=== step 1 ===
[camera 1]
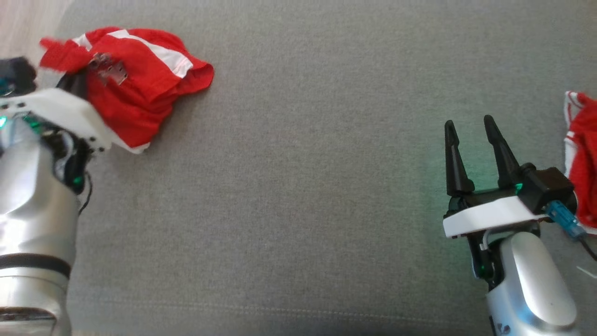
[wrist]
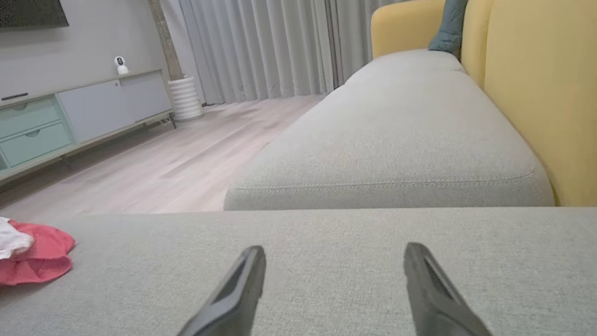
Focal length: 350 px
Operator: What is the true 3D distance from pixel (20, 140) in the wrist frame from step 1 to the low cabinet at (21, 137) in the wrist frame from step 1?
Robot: 0.02 metres
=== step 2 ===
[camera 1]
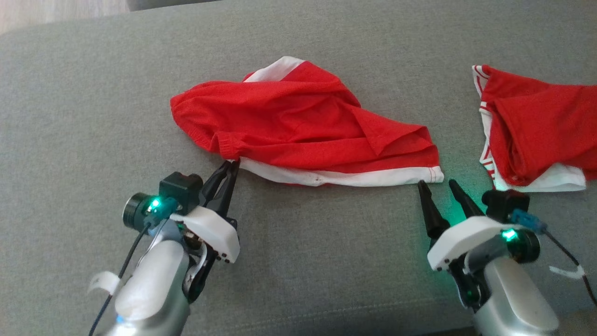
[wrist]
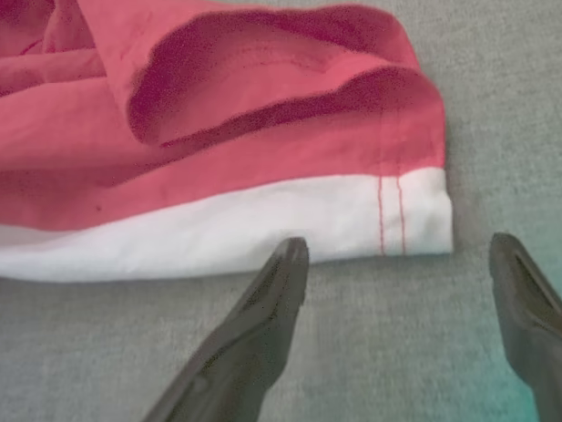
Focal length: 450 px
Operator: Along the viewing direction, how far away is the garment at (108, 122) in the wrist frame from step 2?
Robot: 0.15 metres
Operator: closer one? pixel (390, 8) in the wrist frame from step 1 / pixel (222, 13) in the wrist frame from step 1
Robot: pixel (390, 8) in the wrist frame from step 1
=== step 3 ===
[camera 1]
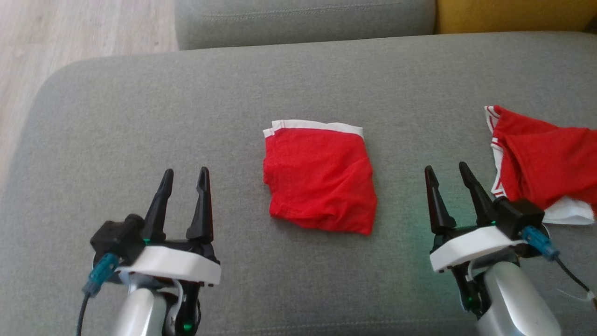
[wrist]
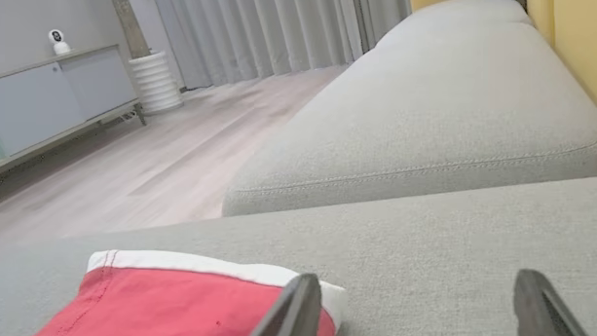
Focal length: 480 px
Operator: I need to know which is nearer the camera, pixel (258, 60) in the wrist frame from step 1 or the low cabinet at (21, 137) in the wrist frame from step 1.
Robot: the low cabinet at (21, 137) in the wrist frame from step 1
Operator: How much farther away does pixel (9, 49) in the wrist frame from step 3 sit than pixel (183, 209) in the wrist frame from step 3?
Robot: 1.25 metres
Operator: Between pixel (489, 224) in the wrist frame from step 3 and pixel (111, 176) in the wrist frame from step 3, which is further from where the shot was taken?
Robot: pixel (111, 176) in the wrist frame from step 3
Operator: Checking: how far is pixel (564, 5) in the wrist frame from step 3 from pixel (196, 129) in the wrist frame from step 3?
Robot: 2.13 metres
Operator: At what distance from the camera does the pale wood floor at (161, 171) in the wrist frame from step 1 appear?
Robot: 2.02 metres
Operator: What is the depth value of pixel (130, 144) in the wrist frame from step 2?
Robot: 0.15 metres
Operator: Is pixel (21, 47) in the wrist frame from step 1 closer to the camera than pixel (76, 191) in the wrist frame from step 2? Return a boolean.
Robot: false
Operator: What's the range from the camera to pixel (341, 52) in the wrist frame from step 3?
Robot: 3.87 metres
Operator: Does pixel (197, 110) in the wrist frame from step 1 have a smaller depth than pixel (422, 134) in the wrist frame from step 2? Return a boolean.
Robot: false
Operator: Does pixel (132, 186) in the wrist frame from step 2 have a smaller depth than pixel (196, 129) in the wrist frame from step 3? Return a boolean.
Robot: true
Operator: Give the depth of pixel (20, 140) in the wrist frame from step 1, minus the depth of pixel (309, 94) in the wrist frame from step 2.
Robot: 1.91 metres
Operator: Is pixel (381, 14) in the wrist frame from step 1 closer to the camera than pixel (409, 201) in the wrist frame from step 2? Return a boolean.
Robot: false
